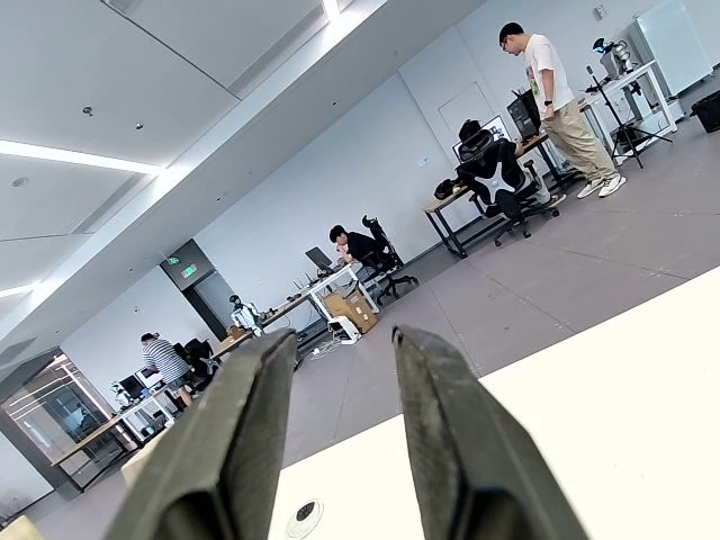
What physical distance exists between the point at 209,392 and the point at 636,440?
333mm

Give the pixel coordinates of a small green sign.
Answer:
(187, 270)

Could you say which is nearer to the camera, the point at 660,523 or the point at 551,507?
the point at 551,507

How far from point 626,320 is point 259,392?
448mm

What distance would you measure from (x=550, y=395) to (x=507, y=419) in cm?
35.2

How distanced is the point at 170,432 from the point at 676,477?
1.038ft

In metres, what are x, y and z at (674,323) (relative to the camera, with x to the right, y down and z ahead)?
(0.316, 0.022, 0.337)

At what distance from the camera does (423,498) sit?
0.219ft

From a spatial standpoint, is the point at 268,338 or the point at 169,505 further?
the point at 268,338

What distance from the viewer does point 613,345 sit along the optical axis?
36.2 centimetres

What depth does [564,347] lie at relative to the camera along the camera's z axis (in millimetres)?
403

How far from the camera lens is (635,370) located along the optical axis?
321 mm

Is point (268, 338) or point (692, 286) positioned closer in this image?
point (268, 338)

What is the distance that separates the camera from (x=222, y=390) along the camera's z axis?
6.9 centimetres

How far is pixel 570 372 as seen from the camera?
0.365 m

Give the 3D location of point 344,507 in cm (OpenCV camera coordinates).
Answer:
(-1.0, 23.9, 39.7)

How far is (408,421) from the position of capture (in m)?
0.076

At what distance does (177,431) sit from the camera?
0.063 metres
